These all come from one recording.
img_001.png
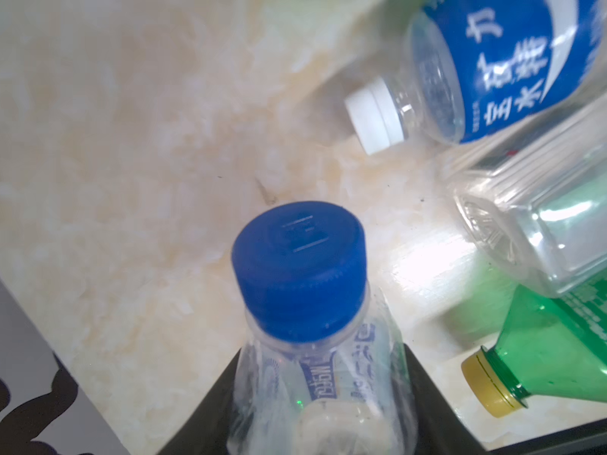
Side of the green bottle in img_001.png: right.
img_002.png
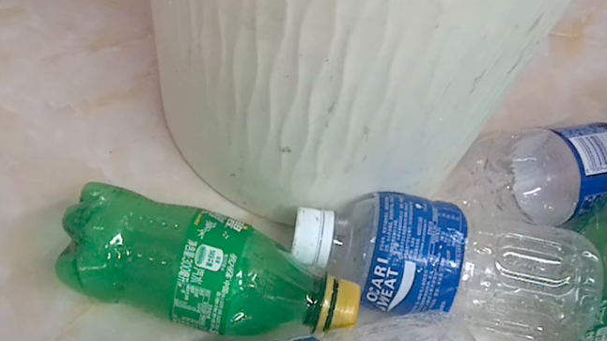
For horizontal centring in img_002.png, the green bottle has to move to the right.
